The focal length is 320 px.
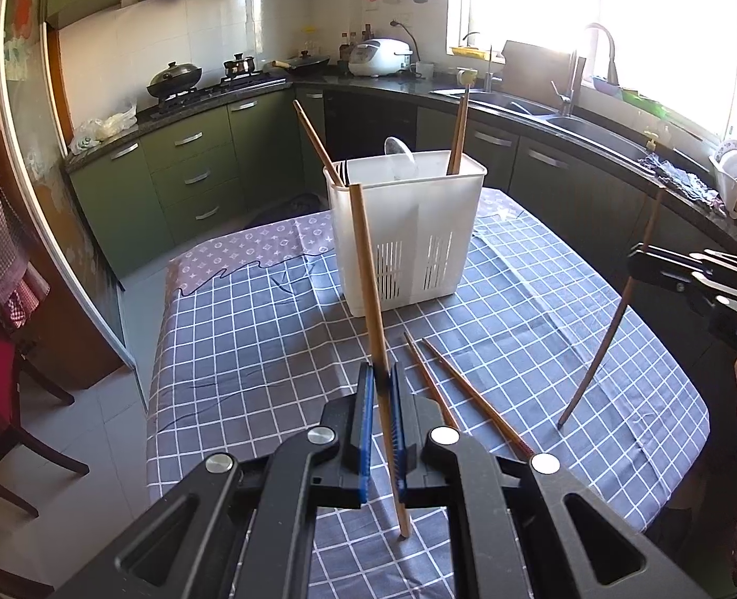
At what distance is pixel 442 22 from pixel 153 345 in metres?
2.099

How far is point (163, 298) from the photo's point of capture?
141.6 cm

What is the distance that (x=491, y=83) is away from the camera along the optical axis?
1.110 meters

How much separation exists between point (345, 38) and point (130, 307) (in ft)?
6.517

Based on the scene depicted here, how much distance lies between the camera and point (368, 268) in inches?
4.80

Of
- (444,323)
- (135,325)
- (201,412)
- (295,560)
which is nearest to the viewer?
(295,560)

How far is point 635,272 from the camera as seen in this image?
14.6 cm

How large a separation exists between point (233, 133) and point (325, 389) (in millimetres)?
1617

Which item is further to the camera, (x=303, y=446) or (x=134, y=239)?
(x=134, y=239)

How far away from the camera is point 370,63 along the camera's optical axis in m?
1.286

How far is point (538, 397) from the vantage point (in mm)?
278

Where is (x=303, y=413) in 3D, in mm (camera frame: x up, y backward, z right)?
(-104, -280, -60)

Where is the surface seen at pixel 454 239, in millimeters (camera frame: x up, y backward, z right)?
(61, -314, 86)

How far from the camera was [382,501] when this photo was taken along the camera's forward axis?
0.222m

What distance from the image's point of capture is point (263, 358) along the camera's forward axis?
324 mm

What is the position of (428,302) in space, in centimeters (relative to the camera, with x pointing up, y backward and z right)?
(-0.4, -37.3, 7.0)

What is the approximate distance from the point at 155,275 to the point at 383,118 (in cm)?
144.6

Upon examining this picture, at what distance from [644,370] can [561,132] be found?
2.358 feet

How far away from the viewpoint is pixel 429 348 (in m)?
0.327

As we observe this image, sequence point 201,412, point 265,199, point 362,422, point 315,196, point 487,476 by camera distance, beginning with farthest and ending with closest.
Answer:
point 315,196 > point 265,199 > point 201,412 > point 362,422 > point 487,476

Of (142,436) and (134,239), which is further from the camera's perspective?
(134,239)

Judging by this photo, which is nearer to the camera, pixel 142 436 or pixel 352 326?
pixel 352 326

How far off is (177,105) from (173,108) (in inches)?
1.62
